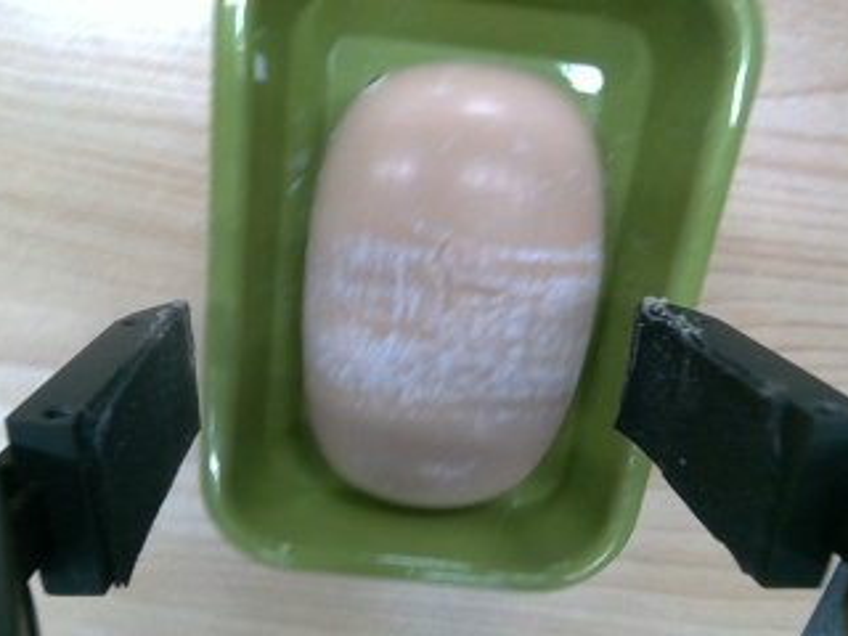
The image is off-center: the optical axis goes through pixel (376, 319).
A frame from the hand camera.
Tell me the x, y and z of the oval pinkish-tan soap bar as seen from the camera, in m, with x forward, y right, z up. (0.103, 0.014, 0.011)
